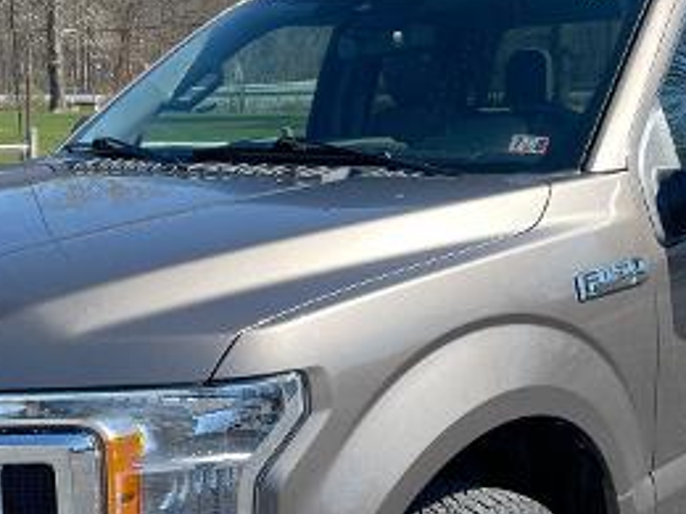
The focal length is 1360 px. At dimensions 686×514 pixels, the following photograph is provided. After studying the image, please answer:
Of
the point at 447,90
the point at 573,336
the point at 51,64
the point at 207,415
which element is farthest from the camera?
the point at 51,64

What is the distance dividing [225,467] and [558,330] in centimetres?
89

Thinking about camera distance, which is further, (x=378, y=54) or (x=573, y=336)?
(x=378, y=54)

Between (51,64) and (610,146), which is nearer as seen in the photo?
(610,146)

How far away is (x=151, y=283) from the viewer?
7.31 feet

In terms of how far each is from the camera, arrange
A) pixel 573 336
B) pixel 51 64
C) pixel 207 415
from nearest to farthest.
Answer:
1. pixel 207 415
2. pixel 573 336
3. pixel 51 64

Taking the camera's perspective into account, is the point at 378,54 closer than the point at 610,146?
No

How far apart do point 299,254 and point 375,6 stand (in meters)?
1.67

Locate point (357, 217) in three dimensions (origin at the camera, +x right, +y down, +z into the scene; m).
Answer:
(0.03, -0.07, 2.59)

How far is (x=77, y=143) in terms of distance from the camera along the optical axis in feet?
12.9

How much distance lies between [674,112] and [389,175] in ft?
2.50

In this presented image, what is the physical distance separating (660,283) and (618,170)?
0.27 metres

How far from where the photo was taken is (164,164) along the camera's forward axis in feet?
11.4

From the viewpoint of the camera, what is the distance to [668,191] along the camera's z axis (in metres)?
3.15

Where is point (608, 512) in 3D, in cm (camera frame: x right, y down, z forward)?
(58, 56, 293)

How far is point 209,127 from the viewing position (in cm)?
373

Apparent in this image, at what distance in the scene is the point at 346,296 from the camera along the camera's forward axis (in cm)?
229

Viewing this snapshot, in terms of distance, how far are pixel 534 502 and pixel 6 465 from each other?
44.1 inches

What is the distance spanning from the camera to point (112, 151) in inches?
148

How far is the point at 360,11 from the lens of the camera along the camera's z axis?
12.8ft

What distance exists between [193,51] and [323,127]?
826mm

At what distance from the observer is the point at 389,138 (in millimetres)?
3424

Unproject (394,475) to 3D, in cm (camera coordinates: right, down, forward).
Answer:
(9, 37, 227)
